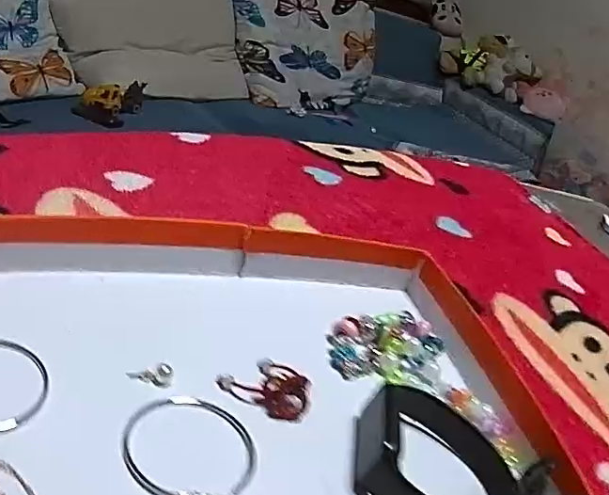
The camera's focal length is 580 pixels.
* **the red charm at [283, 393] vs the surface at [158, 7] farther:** the surface at [158, 7]
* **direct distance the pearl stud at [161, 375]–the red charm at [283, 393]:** 52 mm
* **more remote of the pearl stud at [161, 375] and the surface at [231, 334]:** the surface at [231, 334]
